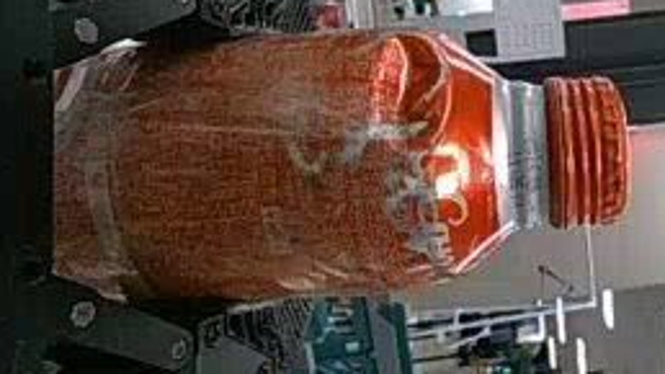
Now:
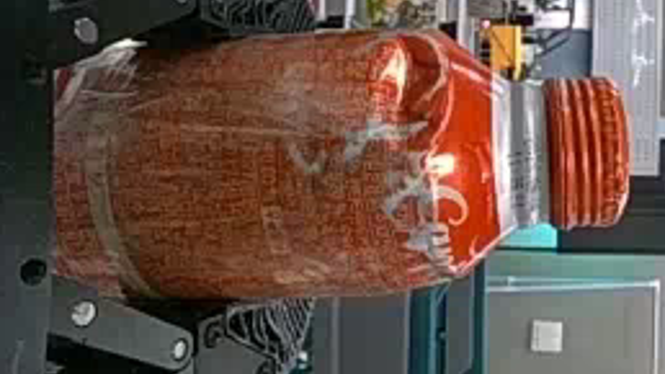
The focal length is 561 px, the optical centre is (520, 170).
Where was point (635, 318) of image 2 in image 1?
hidden
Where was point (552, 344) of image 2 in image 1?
hidden
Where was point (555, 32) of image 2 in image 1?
out of view
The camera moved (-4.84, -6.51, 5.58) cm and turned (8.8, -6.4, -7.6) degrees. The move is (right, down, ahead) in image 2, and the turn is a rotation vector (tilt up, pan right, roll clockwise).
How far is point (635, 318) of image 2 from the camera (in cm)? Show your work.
Same point in image 1: hidden, so can't triangulate
Depth by eye: about 229.4 cm
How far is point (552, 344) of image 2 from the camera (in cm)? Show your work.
Same point in image 1: hidden, so can't triangulate
Depth by eye: about 230.5 cm
